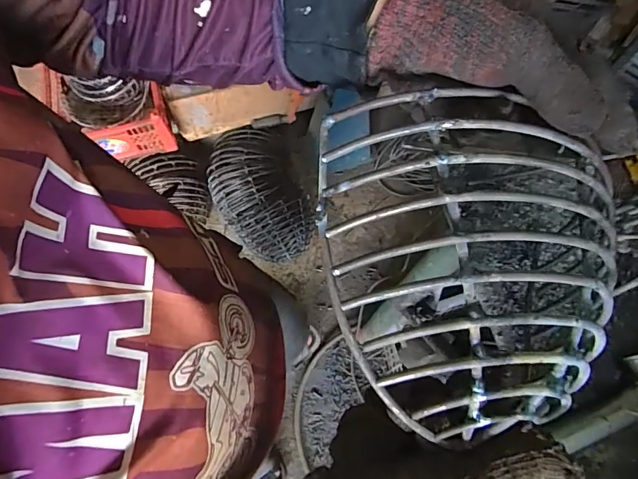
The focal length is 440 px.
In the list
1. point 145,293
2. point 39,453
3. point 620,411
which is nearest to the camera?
point 39,453

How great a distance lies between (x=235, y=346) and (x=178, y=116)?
1187 millimetres

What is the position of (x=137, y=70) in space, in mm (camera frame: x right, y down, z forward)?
(-126, -117, 305)

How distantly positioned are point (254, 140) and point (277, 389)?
3.881 feet

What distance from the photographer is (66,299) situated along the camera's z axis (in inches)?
8.18

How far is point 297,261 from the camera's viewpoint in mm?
1356

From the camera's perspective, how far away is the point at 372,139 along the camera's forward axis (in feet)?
0.800

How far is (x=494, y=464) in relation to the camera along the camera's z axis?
242 mm

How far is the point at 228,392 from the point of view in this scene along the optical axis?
26.1 cm

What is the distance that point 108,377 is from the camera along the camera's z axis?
216 mm

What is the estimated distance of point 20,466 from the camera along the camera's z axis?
0.622 feet

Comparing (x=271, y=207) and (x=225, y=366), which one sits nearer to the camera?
(x=225, y=366)

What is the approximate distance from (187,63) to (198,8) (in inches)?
1.38

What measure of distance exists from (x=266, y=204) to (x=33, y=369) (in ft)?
3.487

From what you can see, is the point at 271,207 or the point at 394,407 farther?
the point at 271,207

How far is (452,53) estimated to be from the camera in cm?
23.1

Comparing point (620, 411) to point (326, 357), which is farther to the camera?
point (326, 357)

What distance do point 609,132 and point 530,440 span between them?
18.3 centimetres

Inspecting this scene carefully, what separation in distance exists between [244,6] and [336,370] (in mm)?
1093

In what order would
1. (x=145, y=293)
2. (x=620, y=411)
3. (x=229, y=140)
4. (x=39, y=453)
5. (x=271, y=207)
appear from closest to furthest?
(x=39, y=453) → (x=145, y=293) → (x=620, y=411) → (x=271, y=207) → (x=229, y=140)

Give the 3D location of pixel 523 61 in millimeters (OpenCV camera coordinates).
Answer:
(102, -89, 221)

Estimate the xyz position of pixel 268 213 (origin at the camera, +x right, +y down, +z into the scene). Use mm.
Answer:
(-138, -71, 1214)

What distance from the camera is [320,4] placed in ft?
0.823
